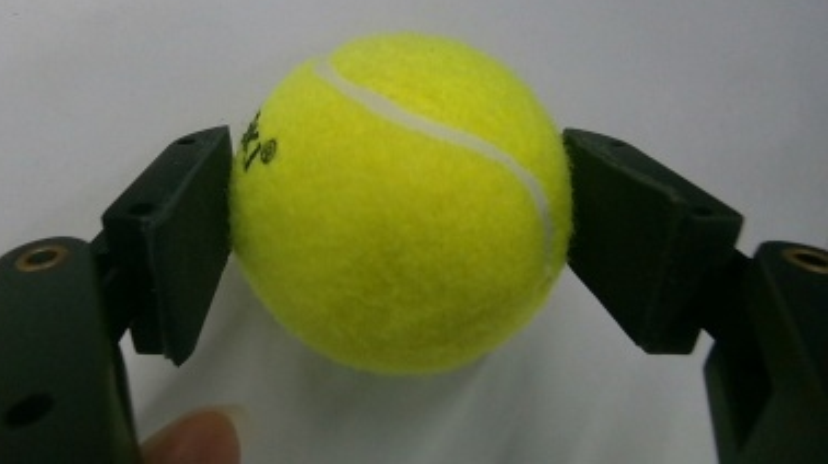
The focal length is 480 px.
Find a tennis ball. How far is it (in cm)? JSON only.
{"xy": [399, 176], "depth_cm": 7.2}
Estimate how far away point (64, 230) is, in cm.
11.5
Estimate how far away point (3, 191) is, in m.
0.116
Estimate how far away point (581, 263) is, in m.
0.100
